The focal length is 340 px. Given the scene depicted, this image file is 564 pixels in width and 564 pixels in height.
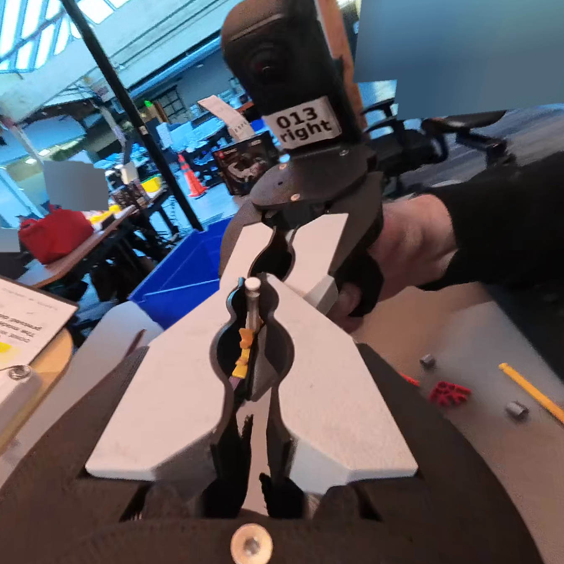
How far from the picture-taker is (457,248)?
10.82 inches

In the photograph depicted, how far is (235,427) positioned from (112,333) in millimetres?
662

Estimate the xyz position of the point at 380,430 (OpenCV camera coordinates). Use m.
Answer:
(0.020, 0.032, 0.070)

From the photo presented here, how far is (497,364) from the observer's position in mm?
287

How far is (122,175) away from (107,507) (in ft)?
11.361

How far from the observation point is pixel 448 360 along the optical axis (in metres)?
0.308

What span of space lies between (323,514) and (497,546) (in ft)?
0.088

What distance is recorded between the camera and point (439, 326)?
0.346 m

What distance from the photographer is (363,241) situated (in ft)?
0.542

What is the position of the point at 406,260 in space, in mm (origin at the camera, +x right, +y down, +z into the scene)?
(81, -13, 234)

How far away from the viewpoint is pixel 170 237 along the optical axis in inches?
148.45

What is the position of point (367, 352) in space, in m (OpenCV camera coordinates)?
(0.023, 0.020, 0.093)

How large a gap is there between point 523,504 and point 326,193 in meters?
0.217

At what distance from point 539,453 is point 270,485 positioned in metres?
0.184

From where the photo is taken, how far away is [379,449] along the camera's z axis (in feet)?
0.216

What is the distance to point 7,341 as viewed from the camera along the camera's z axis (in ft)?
0.783

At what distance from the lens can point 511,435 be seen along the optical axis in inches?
9.32
